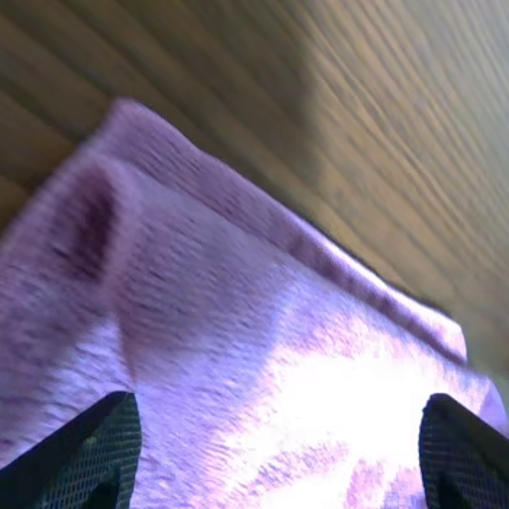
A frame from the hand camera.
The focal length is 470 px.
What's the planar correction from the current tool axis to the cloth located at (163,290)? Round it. About 3 centimeters left and 1 centimeter up.
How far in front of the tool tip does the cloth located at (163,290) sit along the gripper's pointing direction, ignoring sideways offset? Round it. 4 centimeters.
